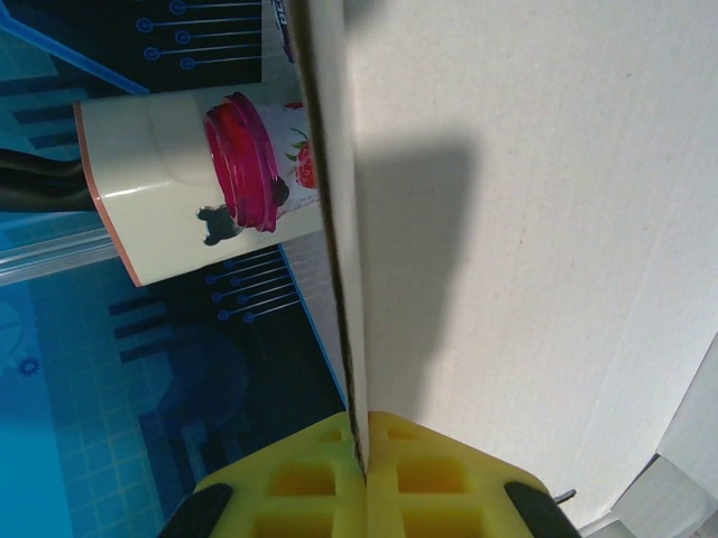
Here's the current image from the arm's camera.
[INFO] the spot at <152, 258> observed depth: 36.6 cm
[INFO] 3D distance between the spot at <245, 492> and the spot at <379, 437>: 2.6 cm
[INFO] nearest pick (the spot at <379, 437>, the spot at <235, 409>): the spot at <379, 437>
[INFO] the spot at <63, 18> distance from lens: 45.3 cm
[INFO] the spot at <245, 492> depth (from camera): 6.2 cm
